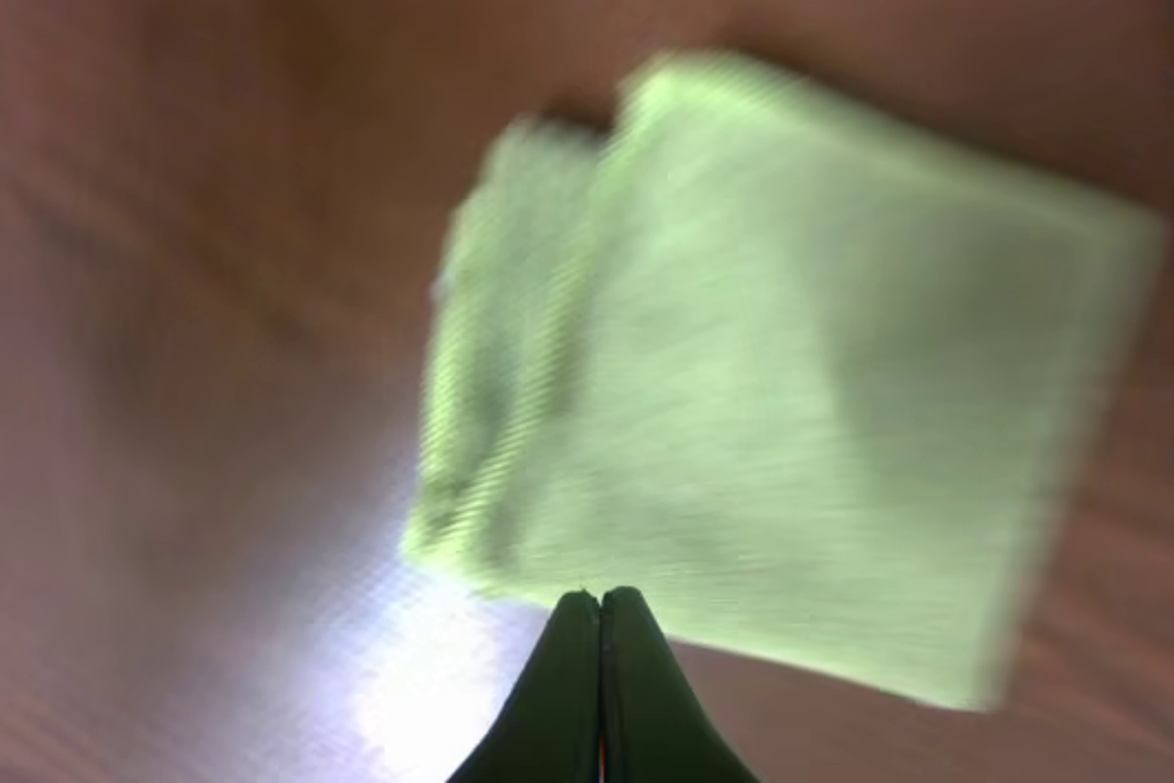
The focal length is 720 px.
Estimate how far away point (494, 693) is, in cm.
22.2
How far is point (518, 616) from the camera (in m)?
0.22
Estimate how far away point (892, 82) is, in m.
0.19
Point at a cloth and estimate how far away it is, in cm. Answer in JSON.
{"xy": [790, 308], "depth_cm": 19.7}
